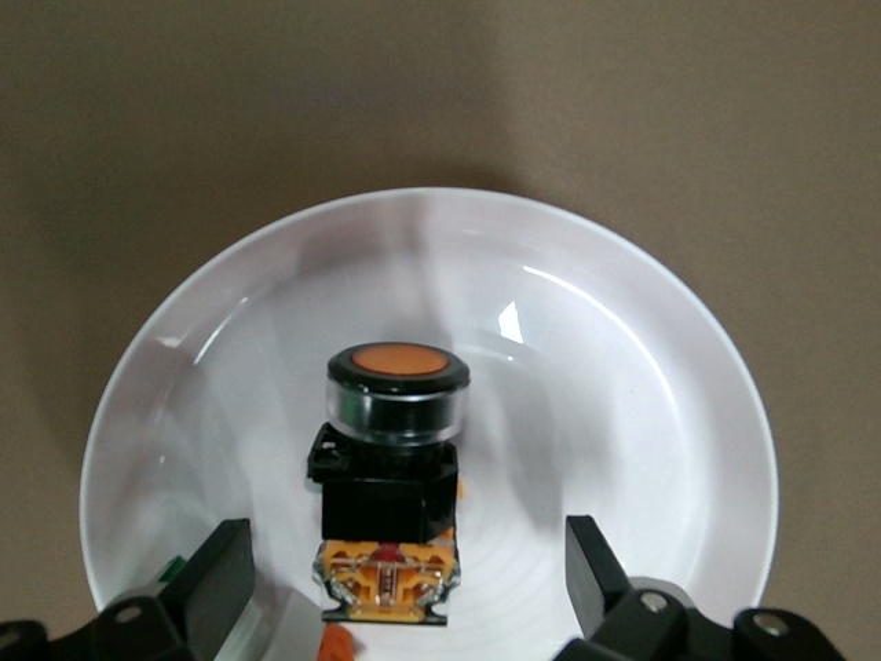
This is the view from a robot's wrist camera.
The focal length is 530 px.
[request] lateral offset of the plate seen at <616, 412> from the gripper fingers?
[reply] 0.060m to the right.
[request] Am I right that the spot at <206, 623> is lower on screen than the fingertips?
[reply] Yes.
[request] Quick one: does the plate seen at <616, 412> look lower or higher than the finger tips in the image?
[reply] Higher.
